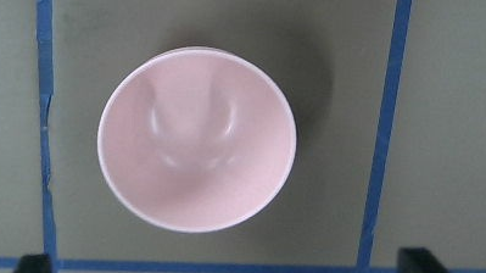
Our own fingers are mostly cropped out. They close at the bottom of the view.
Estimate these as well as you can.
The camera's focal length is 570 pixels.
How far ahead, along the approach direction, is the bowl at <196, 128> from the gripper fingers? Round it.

9 in

